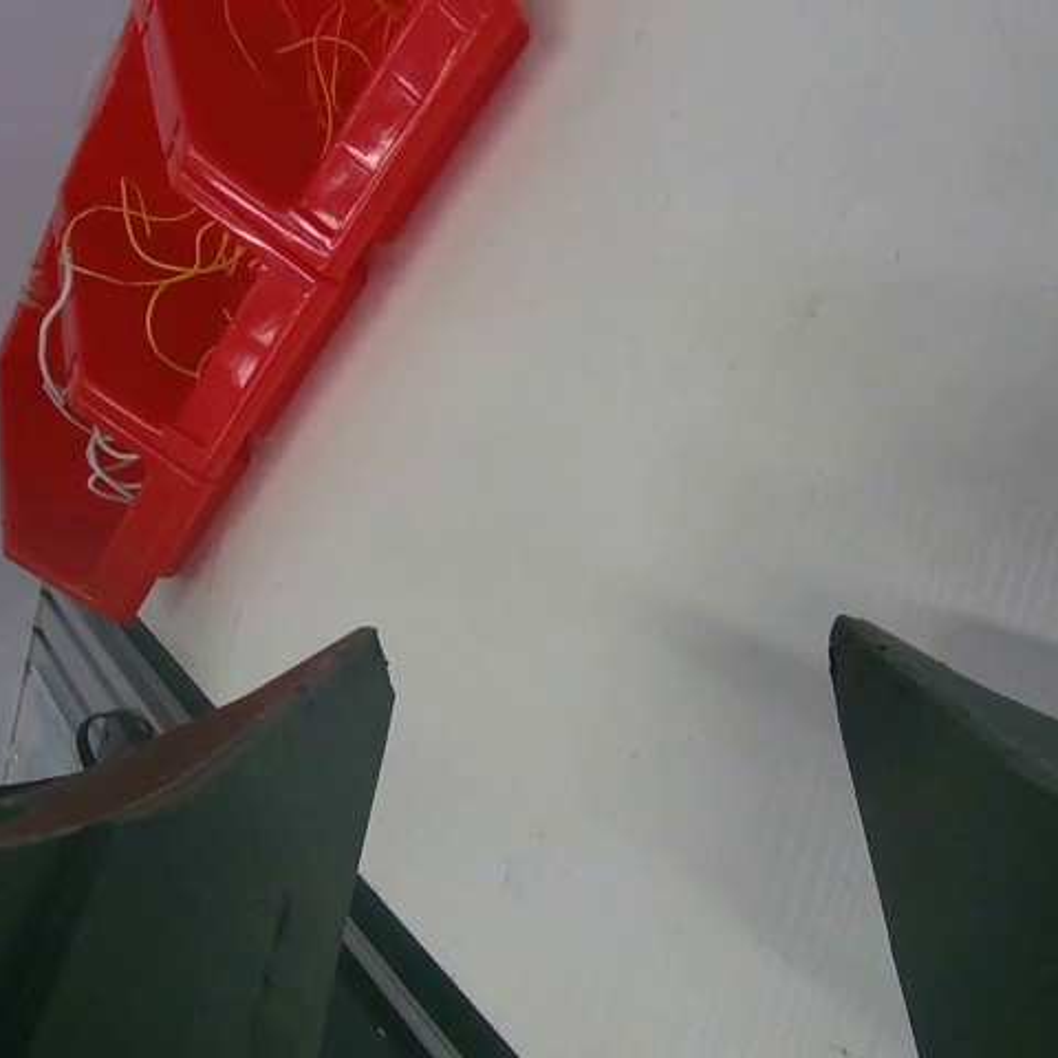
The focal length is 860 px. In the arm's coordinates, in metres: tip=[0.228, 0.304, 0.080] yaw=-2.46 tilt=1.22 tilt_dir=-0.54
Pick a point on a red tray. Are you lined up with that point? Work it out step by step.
Red tray: pixel (252, 155)
Going straight down, the gripper lands at: (823, 658)
Error right in the picture ≈ -0.191 m
Error up in the picture ≈ 0.192 m
Picture right, in the arm's axes = (cos(yaw), sin(yaw)) = (cos(-2.46), sin(-2.46)) = (-0.777, -0.630)
Picture up, in the arm's axes = (-sin(yaw), cos(yaw)) = (0.630, -0.777)
Move = error right × picture right + error up × picture up = -0.191 × (-0.777, -0.630) + 0.192 × (0.630, -0.777) = (0.269, -0.029) m
New position = tip + move = (0.228, 0.304) + (0.269, -0.029) = (0.497, 0.275) m
Length of the move = √(0.269² + (-0.029)²) = 0.271 m
Lined up (within 0.02 m)? 0.271 ≥ 0.02, so no
